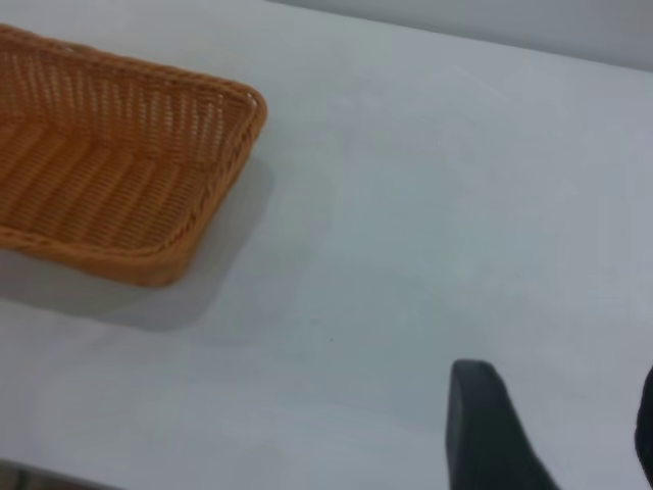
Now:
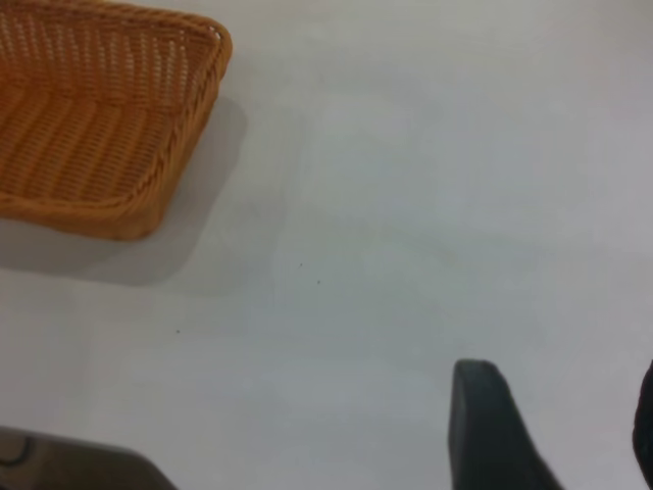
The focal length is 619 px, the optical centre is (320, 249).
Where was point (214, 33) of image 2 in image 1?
[251, 99]
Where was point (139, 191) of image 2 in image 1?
[170, 242]
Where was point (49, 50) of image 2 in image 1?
[94, 103]
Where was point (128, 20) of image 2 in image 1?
[171, 82]
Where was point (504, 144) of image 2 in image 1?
[520, 219]
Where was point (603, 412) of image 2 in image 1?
out of view
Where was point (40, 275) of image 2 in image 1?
[65, 315]
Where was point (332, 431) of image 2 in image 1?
out of view
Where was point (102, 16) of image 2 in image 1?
[147, 76]
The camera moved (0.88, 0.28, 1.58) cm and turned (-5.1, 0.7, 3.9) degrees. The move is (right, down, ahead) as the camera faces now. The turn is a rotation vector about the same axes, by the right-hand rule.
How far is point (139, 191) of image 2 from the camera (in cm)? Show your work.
In image 1: (170, 242)
Lens distortion: small
Corrected for the turn = (170, 242) rotated by (5.1, -0.7, -3.9) degrees = (159, 197)
Disparity in x = 159 - 139 = 20 px
Pixels from centre = 159 - 320 = -161 px
Depth = (focal length * move right - pixels from centre * move ahead) / disparity = (619 * 0.88 - (-161) * 1.58) / 20 = (544.72 - (-254.38)) / 20 = 799.1 / 20 = 40.0 cm
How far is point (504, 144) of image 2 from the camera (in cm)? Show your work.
In image 1: (520, 219)
Lens distortion: small
Corrected for the turn = (520, 219) rotated by (5.1, -0.7, -3.9) degrees = (509, 150)
Disparity in y = 150 - 144 = 6 px, too small to triangulate
Depth by eye ≈ 54.1 cm
